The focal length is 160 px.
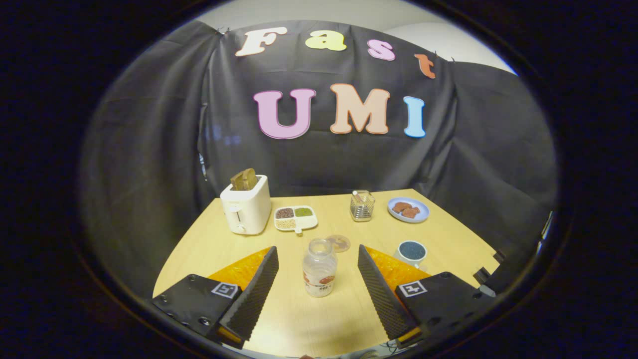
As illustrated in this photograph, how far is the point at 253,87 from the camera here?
0.615 meters

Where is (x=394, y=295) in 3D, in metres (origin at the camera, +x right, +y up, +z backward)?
(0.039, -0.069, -0.063)

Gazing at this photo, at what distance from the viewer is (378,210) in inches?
26.50

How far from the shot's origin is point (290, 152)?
79.5 cm

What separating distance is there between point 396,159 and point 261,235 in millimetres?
864

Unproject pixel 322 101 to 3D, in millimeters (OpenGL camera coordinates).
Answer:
(-1, 480, -713)

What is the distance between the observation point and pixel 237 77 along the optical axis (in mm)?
569

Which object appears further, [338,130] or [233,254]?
[338,130]

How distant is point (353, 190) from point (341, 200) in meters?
0.200

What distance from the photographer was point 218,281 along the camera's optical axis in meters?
0.065

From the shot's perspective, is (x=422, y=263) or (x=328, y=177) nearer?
(x=422, y=263)

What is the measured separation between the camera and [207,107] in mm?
592

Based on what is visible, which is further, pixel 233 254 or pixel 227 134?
pixel 227 134

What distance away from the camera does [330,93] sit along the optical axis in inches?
27.56

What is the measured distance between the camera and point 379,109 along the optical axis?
2.558 feet

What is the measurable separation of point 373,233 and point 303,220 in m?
0.250

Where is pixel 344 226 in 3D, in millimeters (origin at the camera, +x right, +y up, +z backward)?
(76, -165, -558)

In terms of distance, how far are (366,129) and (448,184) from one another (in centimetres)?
83.1

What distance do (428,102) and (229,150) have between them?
128.7cm

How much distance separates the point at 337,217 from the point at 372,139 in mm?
541

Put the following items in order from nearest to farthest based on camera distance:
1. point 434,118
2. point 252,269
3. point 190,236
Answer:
point 252,269, point 190,236, point 434,118

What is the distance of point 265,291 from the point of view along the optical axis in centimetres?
9.0

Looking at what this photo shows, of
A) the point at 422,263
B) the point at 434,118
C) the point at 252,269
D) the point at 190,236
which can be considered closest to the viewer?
the point at 252,269
